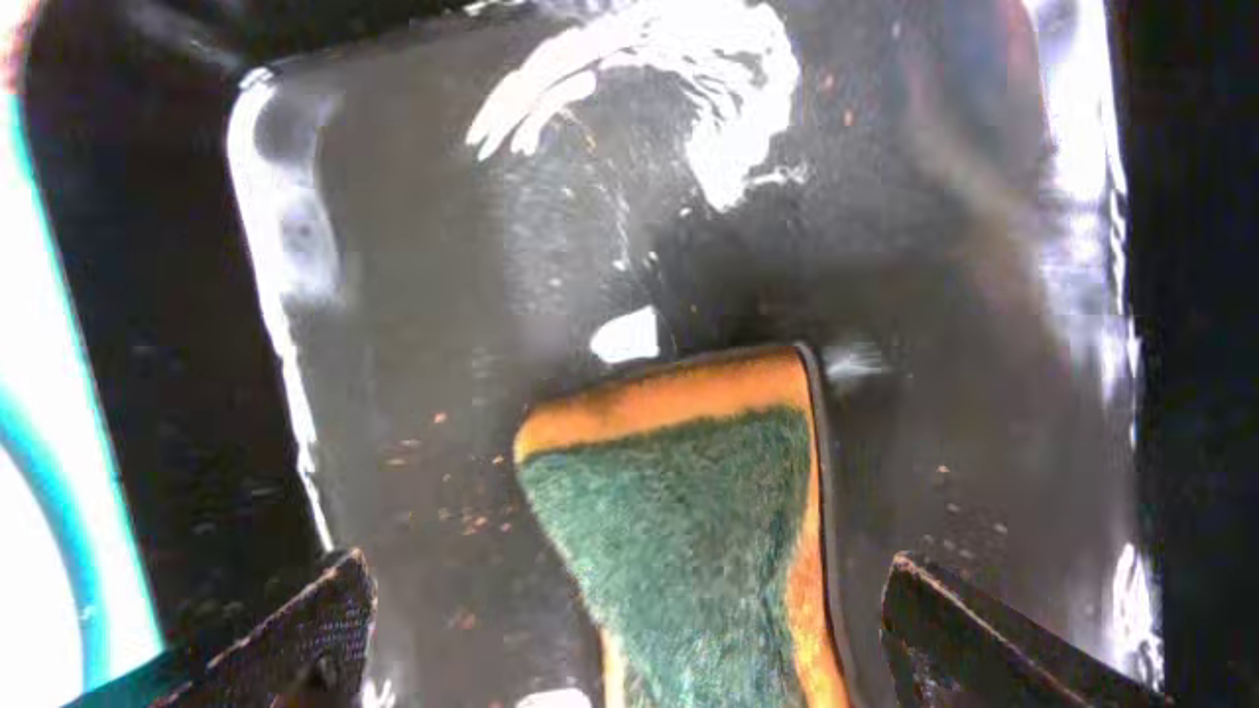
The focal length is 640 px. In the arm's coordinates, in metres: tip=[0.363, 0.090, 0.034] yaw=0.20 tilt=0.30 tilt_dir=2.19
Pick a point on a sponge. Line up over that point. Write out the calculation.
Sponge: pixel (665, 463)
Spot straight below the gripper: (633, 543)
Gap right in the image ≈ 0.005 m
Gap up in the image ≈ 0.014 m
Image right, in the arm's axes = (cos(yaw), sin(yaw)) = (cos(0.20), sin(0.20)) = (0.980, 0.199)
Image up, in the arm's axes = (-sin(yaw), cos(yaw)) = (-0.199, 0.980)
Move = gap right × image right + gap up × image up = 0.005 × (0.980, 0.199) + 0.014 × (-0.199, 0.980) = (0.002, 0.015) m
New position = tip + move = (0.363, 0.090) + (0.002, 0.015) = (0.365, 0.105) m
Length of the move = √(0.002² + 0.015²) = 0.015 m
Already lined up (within 0.02 m)? 0.015 < 0.02, so yes
